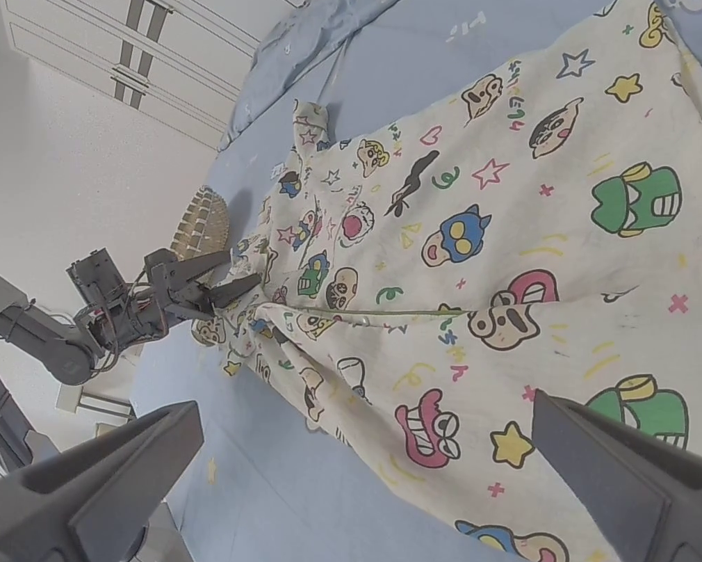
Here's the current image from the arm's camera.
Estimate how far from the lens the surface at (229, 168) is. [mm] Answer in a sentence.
Judging by eye, the surface at (229, 168) is 999 mm from the camera.
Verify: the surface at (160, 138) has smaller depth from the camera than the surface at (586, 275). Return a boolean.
False
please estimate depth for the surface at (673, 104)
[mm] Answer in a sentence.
The range from the camera to the surface at (673, 104) is 133 mm.
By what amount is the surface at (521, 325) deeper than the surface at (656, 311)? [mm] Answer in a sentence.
How much farther the surface at (521, 325) is than the surface at (656, 311) from the camera: 42 mm.
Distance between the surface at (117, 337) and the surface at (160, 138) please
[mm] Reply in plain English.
Straight-line distance, the surface at (117, 337) to the surface at (160, 138): 2386 mm.
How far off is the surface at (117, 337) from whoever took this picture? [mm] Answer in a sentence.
The depth of the surface at (117, 337) is 387 mm.
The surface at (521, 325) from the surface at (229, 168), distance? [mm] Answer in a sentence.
The distance separating the surface at (521, 325) and the surface at (229, 168) is roughly 1006 mm.
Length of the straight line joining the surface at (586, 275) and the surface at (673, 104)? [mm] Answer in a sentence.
Measured in 3D, the distance from the surface at (586, 275) to the surface at (673, 104) is 106 mm.
